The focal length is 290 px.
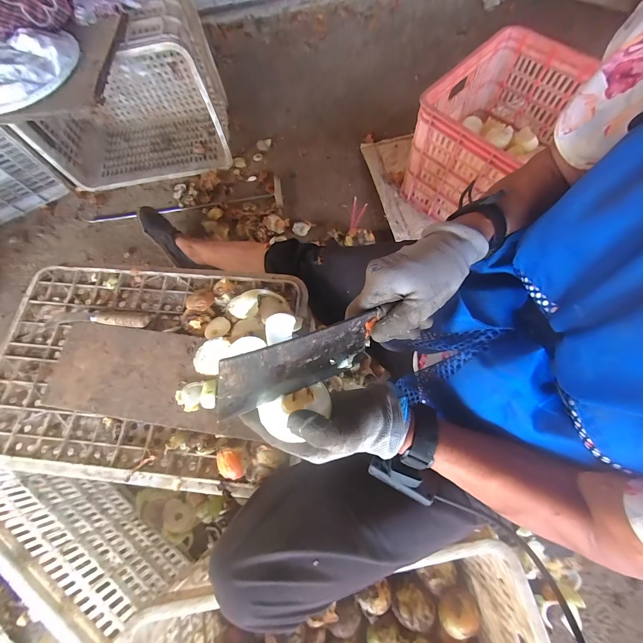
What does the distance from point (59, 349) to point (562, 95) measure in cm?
114.4

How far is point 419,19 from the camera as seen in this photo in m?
1.050

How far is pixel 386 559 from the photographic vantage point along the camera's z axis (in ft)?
0.959

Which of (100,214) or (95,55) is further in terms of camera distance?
(100,214)

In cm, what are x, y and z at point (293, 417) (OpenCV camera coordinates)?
(-2.4, 8.1, 24.0)

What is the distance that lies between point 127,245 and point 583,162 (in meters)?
1.037

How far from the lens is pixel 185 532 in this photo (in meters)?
0.604

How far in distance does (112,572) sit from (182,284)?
1.568ft

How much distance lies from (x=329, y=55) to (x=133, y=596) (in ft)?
5.265

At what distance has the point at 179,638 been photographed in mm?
413

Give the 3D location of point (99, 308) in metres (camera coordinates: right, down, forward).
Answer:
(-0.384, -0.023, 0.495)

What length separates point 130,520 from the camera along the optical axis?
57.6 cm

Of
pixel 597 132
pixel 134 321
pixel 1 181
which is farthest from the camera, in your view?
pixel 1 181

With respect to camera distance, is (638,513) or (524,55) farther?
(524,55)

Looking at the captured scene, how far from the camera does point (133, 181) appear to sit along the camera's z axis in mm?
924

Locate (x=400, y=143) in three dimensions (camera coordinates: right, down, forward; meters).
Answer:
(0.246, -0.554, 0.890)

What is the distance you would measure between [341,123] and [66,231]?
939 mm

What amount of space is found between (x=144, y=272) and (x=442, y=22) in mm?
1355

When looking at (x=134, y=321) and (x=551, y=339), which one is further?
(x=134, y=321)

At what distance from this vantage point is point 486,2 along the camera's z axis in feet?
3.336

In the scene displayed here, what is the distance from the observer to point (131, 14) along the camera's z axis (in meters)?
0.644

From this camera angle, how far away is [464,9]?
3.402ft

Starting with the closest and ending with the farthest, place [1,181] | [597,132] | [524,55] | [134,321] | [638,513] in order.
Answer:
[638,513], [597,132], [134,321], [524,55], [1,181]
